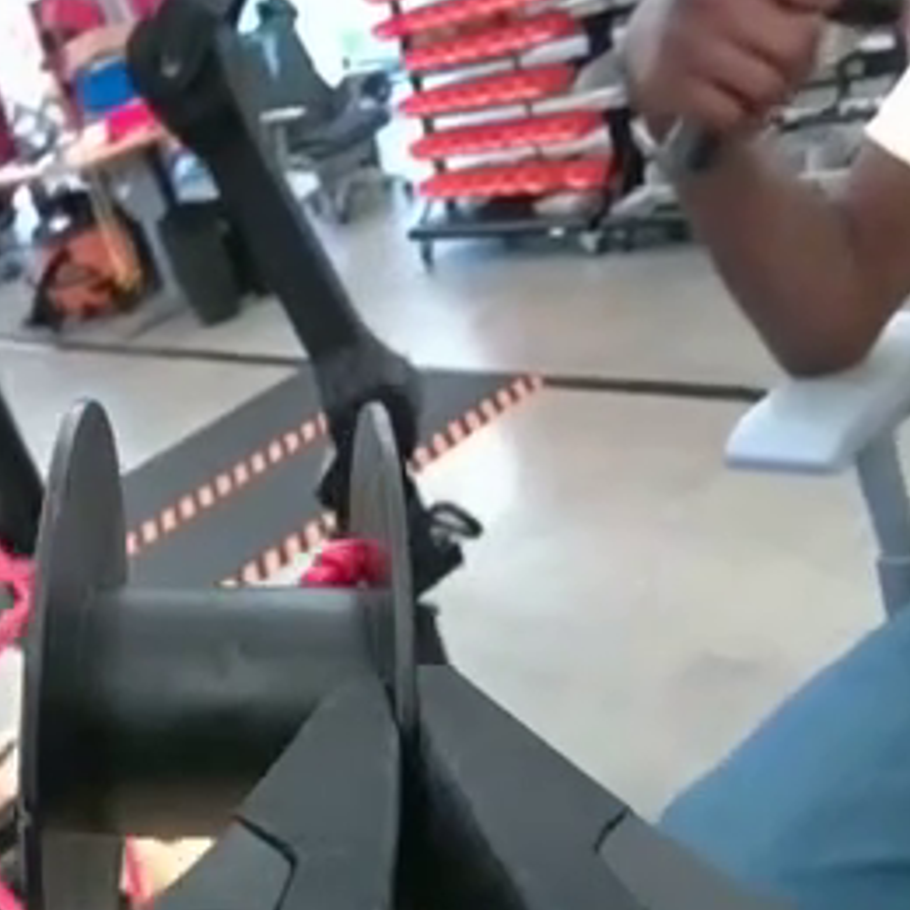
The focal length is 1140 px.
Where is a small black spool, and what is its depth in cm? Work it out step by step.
Location: (180, 680)
Opposite edges: (26, 672), (414, 672)
Apparent size = 414 - 26 = 388 px
Physical size ≈ 3.7 cm
Distance = focal length * physical size / apparent size = 1140 * 3.7 / 388 = 10.9 cm
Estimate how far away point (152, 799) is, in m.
0.115
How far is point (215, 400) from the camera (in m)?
3.793
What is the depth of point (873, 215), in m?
0.771
